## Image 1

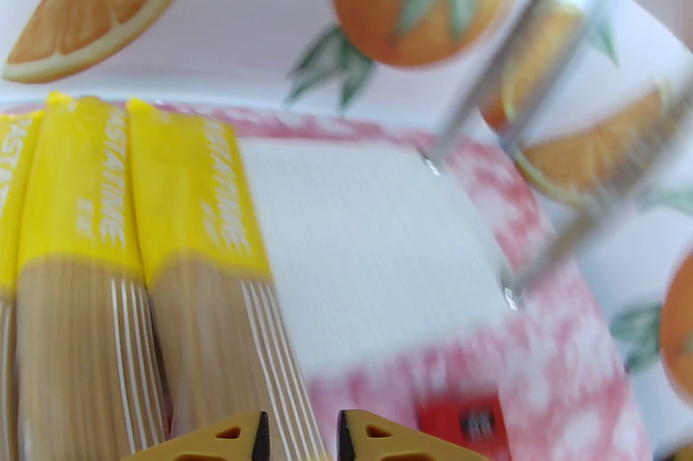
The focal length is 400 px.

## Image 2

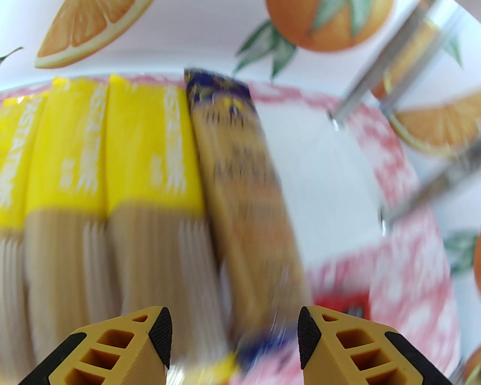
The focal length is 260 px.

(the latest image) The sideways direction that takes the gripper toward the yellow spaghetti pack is left.
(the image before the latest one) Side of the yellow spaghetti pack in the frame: left.
